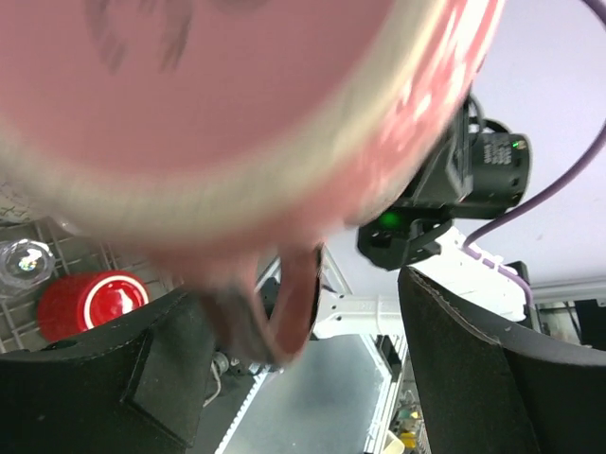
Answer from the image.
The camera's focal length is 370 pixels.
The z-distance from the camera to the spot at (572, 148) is 24.1 inches.
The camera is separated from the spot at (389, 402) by 40.4 inches.
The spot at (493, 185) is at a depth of 10.2 inches.
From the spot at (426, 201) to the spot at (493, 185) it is 3.8 inches.
